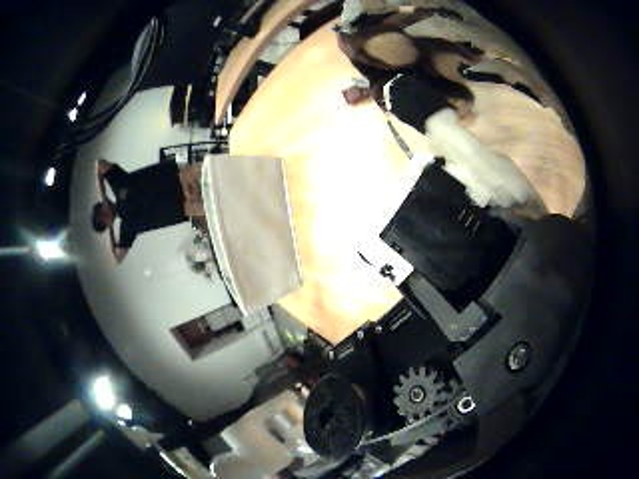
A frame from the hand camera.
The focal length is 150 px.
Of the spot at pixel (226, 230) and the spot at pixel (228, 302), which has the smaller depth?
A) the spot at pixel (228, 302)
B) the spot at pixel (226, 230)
B

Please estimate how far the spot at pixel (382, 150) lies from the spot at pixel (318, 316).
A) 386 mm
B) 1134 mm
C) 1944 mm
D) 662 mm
A

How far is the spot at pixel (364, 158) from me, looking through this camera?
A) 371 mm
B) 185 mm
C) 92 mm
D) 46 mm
B

